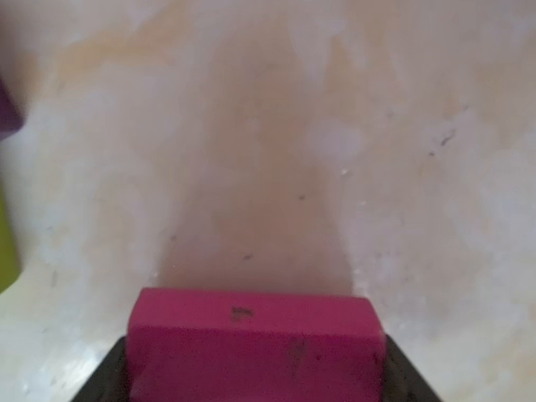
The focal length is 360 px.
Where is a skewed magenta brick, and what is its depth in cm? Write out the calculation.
Pixel: (238, 363)
Opposite edges: (127, 358), (382, 369)
Size in pixels = √((382 − 127)² + (369 − 358)²) = 255 px
Real size ≈ 5.9 cm
Distance = focal length × real size ÷ size in pixels = 360 × 5.9 ÷ 255 = 8.3 cm
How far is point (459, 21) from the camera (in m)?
0.098
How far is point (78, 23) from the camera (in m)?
0.097
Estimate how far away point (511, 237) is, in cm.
10.6
